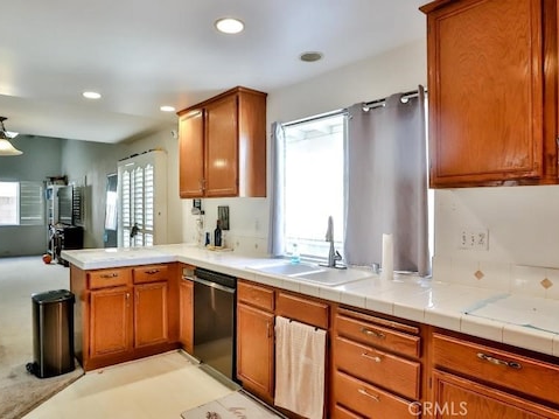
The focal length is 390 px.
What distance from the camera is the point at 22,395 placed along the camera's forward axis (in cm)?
260

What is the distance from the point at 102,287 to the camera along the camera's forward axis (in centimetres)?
301

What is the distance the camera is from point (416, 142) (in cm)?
239

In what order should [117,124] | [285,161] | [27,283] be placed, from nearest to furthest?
[285,161], [117,124], [27,283]

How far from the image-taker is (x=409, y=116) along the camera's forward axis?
241 cm

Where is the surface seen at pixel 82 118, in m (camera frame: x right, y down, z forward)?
(-2.49, -1.15, 4.75)

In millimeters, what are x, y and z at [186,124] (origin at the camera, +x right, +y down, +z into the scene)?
(-982, -893, 4001)

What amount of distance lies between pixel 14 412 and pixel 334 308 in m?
2.14

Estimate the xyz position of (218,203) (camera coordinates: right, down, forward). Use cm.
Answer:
(-64, -6, 404)

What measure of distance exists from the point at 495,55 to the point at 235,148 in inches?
82.1

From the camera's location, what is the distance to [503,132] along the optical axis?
1.72 metres

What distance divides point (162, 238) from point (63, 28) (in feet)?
10.3

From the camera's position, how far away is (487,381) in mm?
1513

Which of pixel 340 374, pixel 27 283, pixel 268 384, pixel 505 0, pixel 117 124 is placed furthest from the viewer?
pixel 27 283

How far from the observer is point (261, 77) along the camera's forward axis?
10.00 ft

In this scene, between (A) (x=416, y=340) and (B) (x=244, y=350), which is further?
(B) (x=244, y=350)

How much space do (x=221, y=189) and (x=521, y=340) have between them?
2.59 m

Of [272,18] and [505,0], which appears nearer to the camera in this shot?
[505,0]

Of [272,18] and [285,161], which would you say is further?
[285,161]

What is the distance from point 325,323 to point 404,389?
20.3 inches

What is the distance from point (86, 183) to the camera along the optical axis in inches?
331

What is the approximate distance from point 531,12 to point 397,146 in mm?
963

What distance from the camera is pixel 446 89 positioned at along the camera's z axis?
191cm
